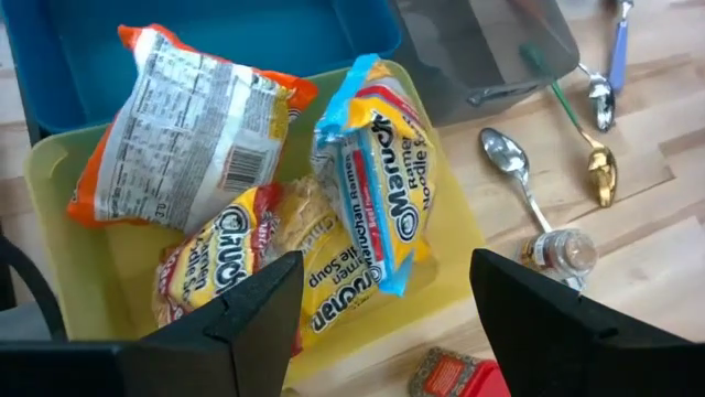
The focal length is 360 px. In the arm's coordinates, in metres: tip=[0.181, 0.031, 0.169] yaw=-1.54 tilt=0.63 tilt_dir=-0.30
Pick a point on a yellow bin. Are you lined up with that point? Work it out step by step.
Yellow bin: pixel (55, 210)
Going straight down, the gripper lands at: (325, 279)
Offset right in the picture ≈ -0.159 m
Offset up in the picture ≈ 0.037 m
Picture right, in the arm's axes = (cos(yaw), sin(yaw)) = (cos(-1.54), sin(-1.54)) = (0.031, -1.000)
Picture up, in the arm's axes = (-sin(yaw), cos(yaw)) = (1.000, 0.031)
Move = offset right × picture right + offset up × picture up = -0.159 × (0.031, -1.000) + 0.037 × (1.000, 0.031) = (0.032, 0.160) m
Goal = tip + move = (0.181, 0.031) + (0.032, 0.160) = (0.213, 0.191) m
Length of the move = √(0.032² + 0.160²) = 0.163 m
Lined up (within 0.02 m)? 0.163 ≥ 0.02, so no
